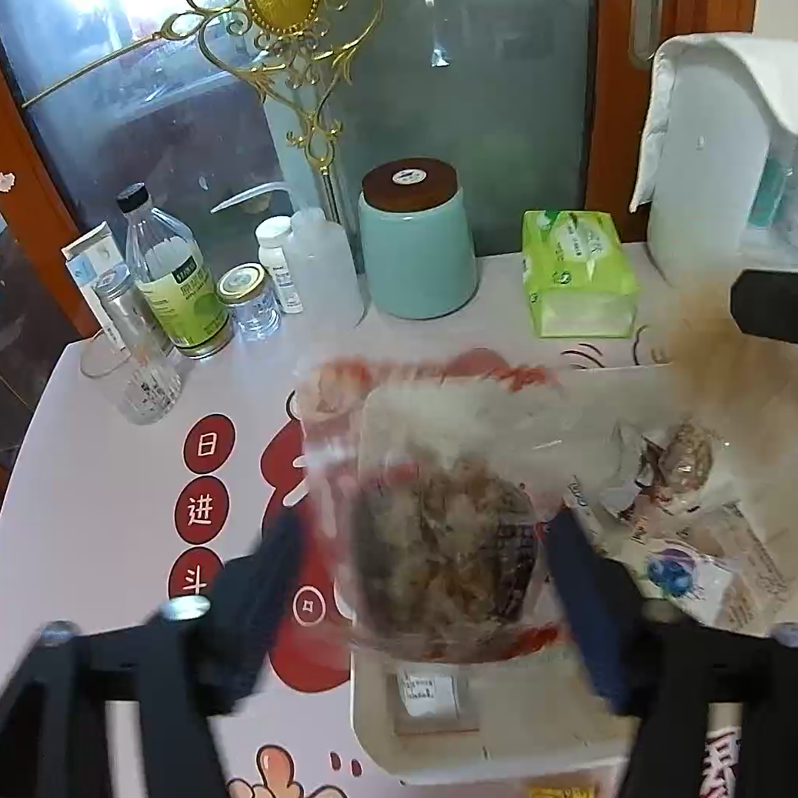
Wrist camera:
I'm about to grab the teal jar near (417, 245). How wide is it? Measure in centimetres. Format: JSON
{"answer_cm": 10.3}
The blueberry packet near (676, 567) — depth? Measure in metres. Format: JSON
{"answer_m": 0.230}
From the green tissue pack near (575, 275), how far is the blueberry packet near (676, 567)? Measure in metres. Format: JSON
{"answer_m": 0.263}
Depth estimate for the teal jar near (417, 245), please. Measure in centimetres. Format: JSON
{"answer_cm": 39.9}
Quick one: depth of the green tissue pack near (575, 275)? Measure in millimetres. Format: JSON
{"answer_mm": 394}
